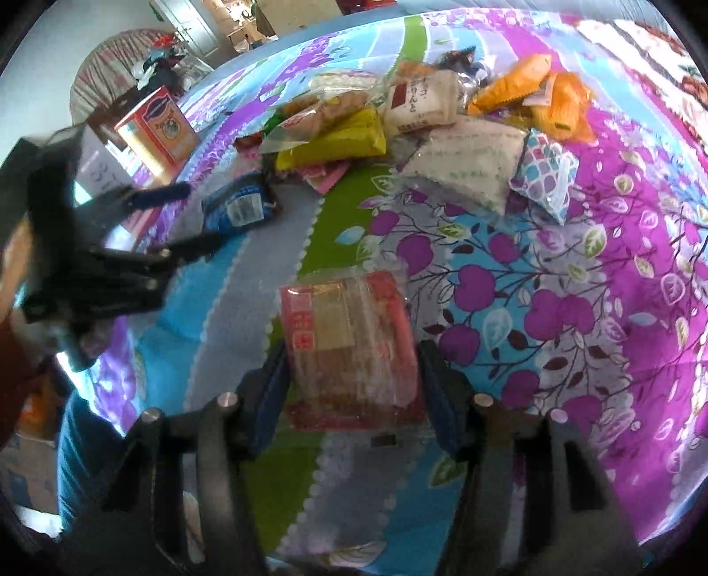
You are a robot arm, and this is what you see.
(1) Figure out whether the point at (499,118) or the point at (375,262) is nearer the camera. Return JSON.
Solution: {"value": "point at (375,262)"}
(2) Figure out whether the point at (360,377) or the point at (409,203) is nearer the camera. Return JSON.
Solution: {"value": "point at (360,377)"}
(3) Figure out whether the point at (189,207) or the point at (464,175) is nearer the camera. Return JSON.
Solution: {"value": "point at (464,175)"}
(4) Does the point at (521,425) lie beyond 1.4 inches of the camera? Return JSON.
Solution: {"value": true}
(5) The point at (360,377) and the point at (499,118): distance? Give it in inches. Return JSON.
Solution: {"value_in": 9.0}
(6) Find the real distance, not the image one, between the point at (409,203) and the point at (189,207). Give it in inches. Return JSON.
Solution: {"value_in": 9.4}
